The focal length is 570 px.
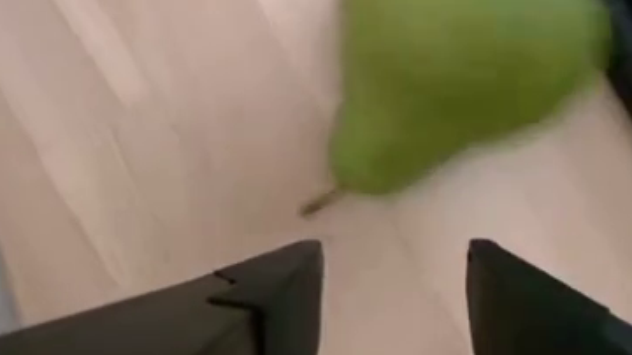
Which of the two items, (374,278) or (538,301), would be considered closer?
(538,301)

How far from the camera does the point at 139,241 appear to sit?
0.19 meters

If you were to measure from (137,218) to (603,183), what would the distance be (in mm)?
162

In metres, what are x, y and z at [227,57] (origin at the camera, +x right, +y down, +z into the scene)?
(-0.030, -0.040, 0.193)

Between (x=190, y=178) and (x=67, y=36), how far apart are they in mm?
62

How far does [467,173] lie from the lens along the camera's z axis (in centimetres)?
19.7

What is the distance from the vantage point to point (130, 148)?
18.8 centimetres

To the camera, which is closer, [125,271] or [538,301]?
[538,301]

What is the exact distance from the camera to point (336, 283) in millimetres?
192

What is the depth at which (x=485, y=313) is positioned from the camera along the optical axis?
94 mm

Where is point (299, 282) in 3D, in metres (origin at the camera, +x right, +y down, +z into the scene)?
(-0.002, 0.015, 0.084)

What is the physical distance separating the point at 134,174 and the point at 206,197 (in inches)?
0.96

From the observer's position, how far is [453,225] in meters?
0.20

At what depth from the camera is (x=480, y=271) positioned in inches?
3.78

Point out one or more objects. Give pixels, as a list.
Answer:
- pear (471, 37)

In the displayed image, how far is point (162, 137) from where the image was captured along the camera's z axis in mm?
189

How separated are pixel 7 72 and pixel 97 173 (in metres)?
0.04
